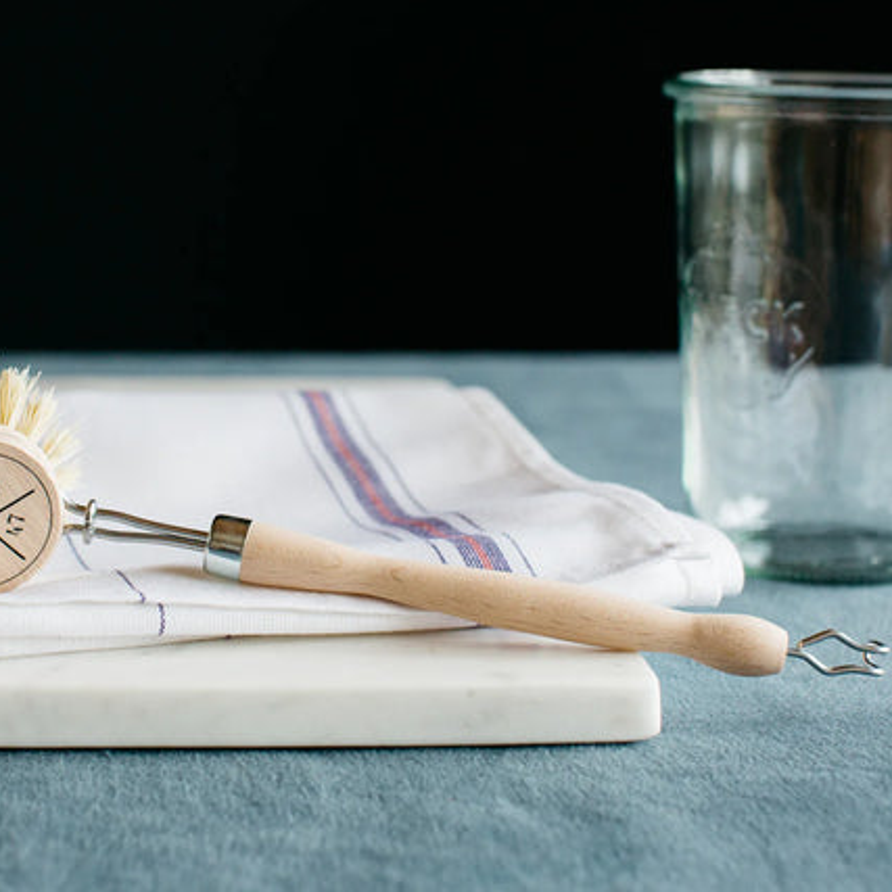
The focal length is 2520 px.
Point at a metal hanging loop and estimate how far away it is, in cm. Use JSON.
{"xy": [847, 642], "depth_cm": 59.6}
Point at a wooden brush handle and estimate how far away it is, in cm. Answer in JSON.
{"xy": [512, 602], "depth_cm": 57.9}
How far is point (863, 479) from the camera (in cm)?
70.8
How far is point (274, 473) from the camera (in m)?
0.745
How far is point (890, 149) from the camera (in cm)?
68.8
